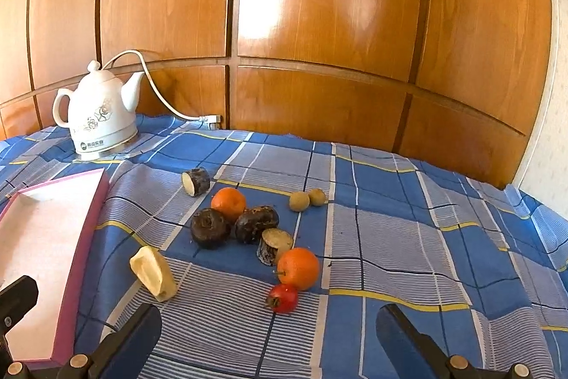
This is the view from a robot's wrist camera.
Drag the pale yellow wedge horizontally toward the nearest side edge of the frame. Which of its sides is at the back, right or left? -> right
In a horizontally flipped copy of this photo, is the pale yellow wedge to the left or right of the wood panelling? -> right
Suppose someone insists the pale yellow wedge is not farther from the camera than the wood panelling. Are they wrong or right? -> right
